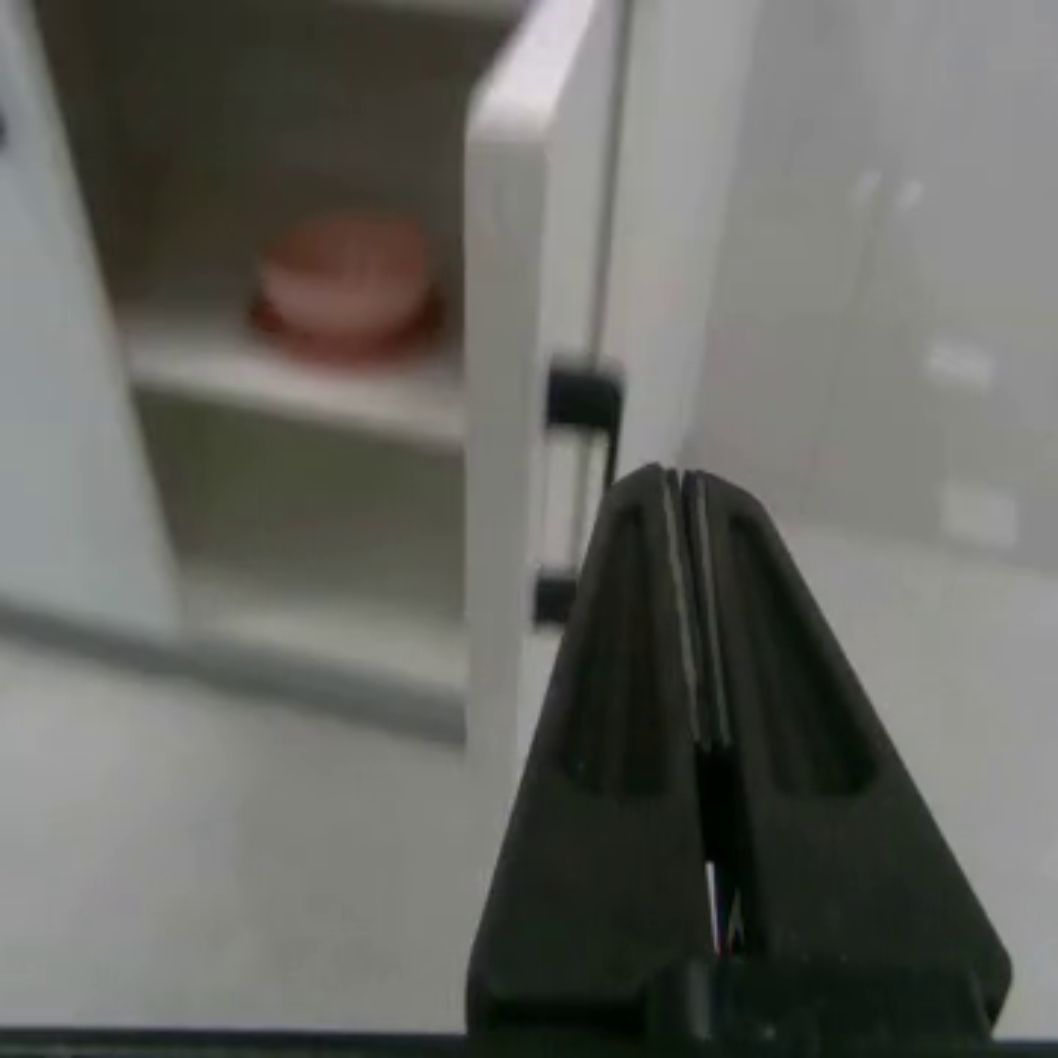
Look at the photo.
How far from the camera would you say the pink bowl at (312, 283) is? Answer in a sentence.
Along the camera's viewing axis, the pink bowl at (312, 283) is 29.7 inches out.
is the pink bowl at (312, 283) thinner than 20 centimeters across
yes
